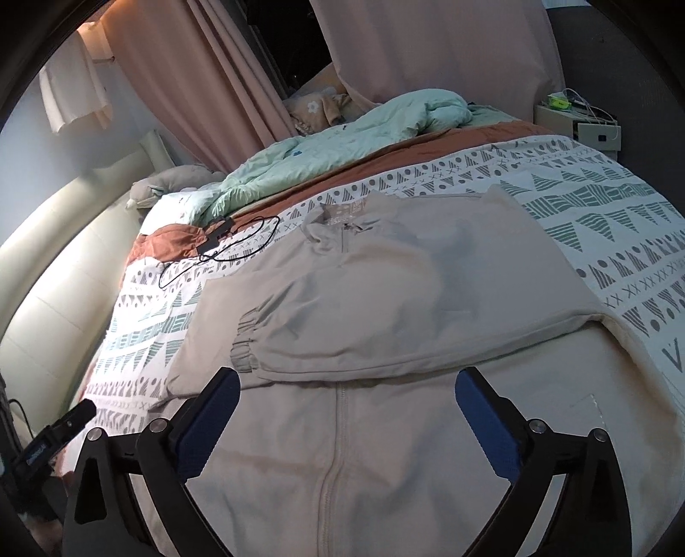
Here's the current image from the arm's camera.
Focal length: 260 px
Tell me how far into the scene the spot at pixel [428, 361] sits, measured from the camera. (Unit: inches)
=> 9.7 inches
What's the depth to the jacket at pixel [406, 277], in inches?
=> 12.6 inches
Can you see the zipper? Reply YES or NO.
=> YES
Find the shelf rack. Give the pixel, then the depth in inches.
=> no shelf rack visible
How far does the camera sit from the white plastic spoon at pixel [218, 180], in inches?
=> not in the image
